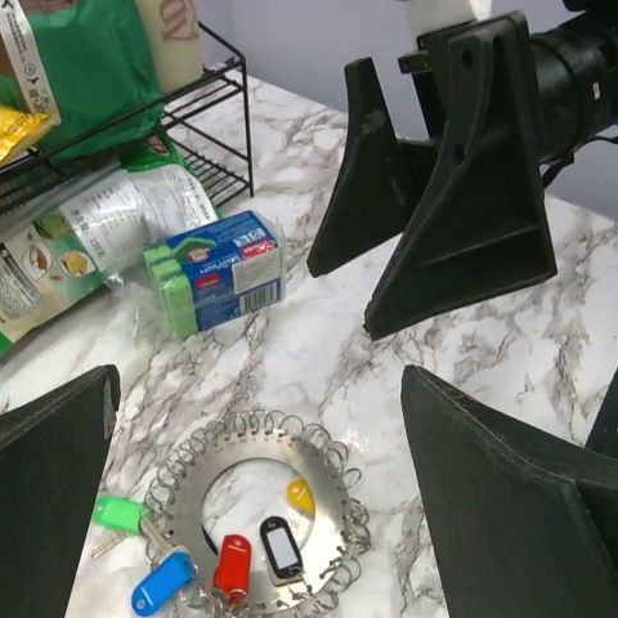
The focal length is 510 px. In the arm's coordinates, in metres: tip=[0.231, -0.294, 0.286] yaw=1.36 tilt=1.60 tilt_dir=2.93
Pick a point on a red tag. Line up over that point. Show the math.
Red tag: pixel (232, 576)
Spot straight below the gripper: (267, 594)
Gap right in the picture: about -0.024 m
Gap up in the picture: about 0.007 m
Picture right, in the arm's axes = (cos(yaw), sin(yaw)) = (cos(1.36), sin(1.36)) = (0.209, 0.978)
Picture up, in the arm's axes = (-sin(yaw), cos(yaw)) = (-0.978, 0.209)
Move = gap right * picture right + gap up * picture up = -0.024 * (0.209, 0.978) + 0.007 * (-0.978, 0.209) = (-0.012, -0.022) m
Target = tip + move = (0.231, -0.294) + (-0.012, -0.022) = (0.219, -0.316) m
Distance to move = sqrt((-0.012)^2 + (-0.022)^2) = 0.025 m
Lined up before moving (within 0.02 m)? 0.025 >= 0.02, so no
